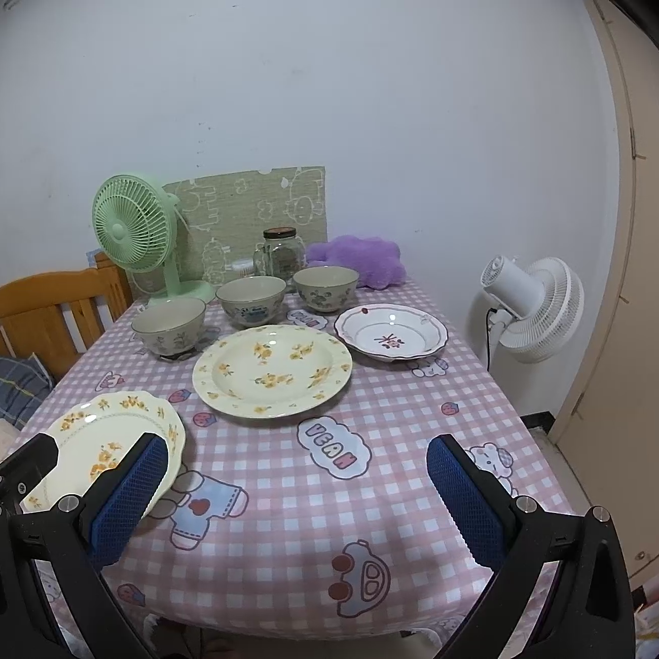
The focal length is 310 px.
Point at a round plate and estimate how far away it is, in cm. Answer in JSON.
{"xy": [271, 370], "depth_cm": 43.4}
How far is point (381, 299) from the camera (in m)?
0.63
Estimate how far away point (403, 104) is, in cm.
54.5
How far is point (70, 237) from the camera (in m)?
0.70
